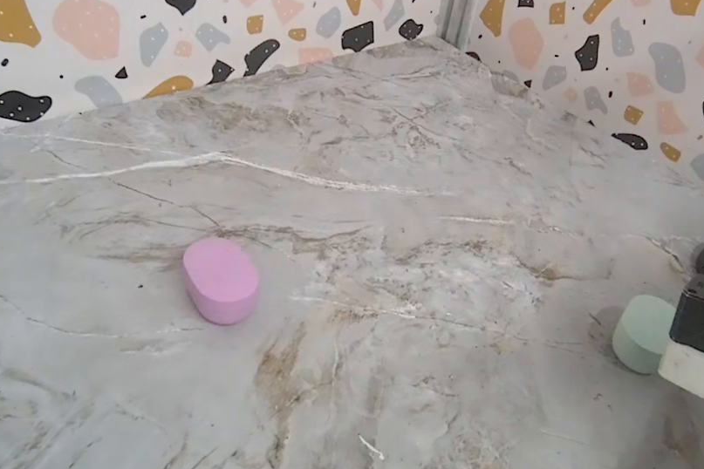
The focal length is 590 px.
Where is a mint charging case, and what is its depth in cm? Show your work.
Location: (639, 335)
Endpoints: (629, 369), (656, 296)
Span in pixels = sqrt((656 - 629)^2 + (369 - 296)^2) = 78 px
True span: about 5.7 cm
Depth = focal length * true span / span in pixels = 590 * 5.7 / 78 = 43.1 cm
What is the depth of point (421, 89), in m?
0.685
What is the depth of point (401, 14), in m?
0.795
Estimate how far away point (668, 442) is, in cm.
36.8
